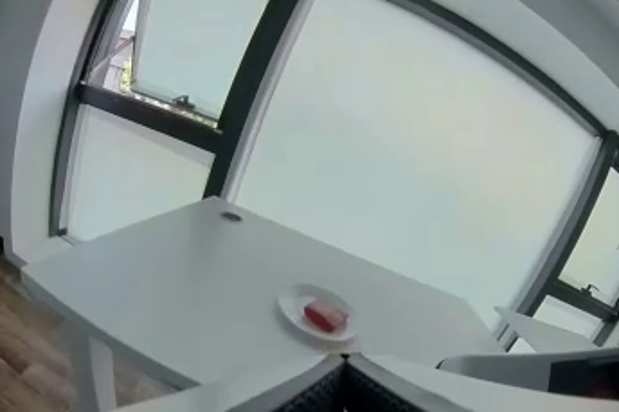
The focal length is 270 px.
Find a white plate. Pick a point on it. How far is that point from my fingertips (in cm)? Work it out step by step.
Where the fingertips would meet: pixel (361, 345), depth ≈ 11.0 cm
White plate: pixel (301, 294), depth ≈ 48.1 cm
Ahead = object depth - fingertip depth = 48.1 - 11.0 = 37.1 cm
Right of the fingertips ≈ -8.3 cm
Down from the fingertips ≈ 8.1 cm
Total distance = sqrt(ahead^2 + right^2 + down^2) = sqrt(37.1^2 + (-8.3)^2 + 8.1^2) = 38.9 cm
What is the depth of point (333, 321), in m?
0.422
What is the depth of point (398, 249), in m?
1.193
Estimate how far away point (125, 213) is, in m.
1.102
